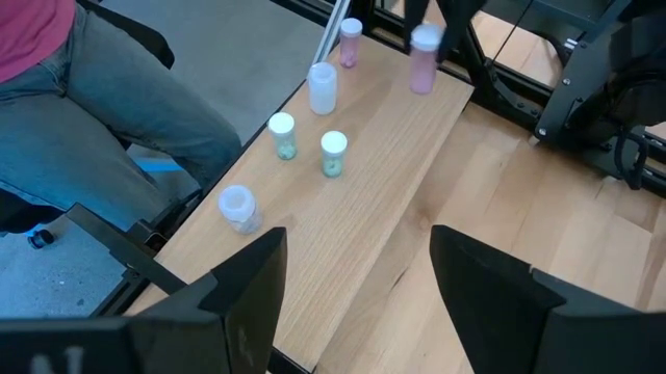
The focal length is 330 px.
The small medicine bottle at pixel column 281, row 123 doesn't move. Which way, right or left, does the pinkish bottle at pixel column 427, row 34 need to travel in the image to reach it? left
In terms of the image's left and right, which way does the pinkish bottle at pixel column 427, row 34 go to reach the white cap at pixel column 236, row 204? left
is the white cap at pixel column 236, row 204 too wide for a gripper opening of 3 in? Nope.
